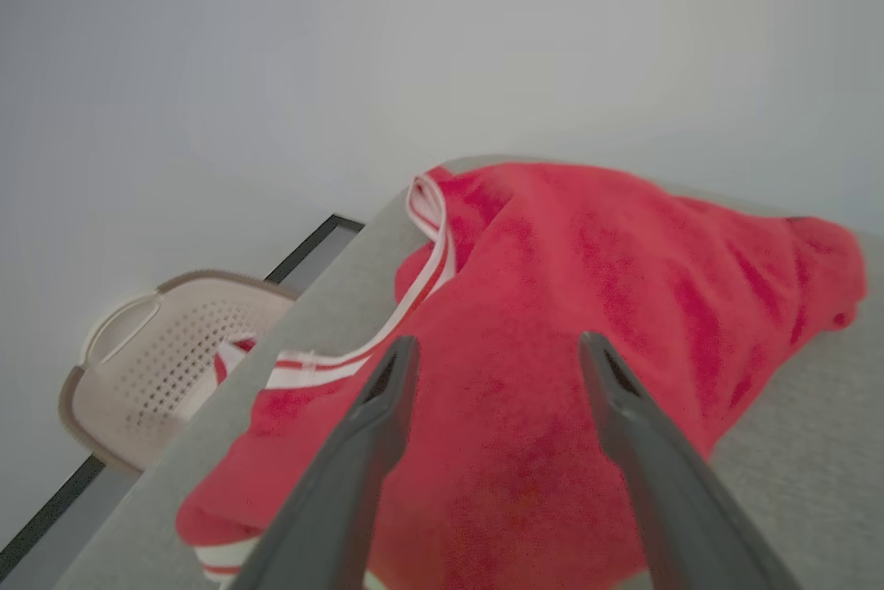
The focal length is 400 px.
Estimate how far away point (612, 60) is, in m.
0.378
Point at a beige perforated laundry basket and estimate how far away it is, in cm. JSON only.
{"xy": [141, 383], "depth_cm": 52.2}
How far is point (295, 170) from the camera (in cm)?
68.9
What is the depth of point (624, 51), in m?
0.369
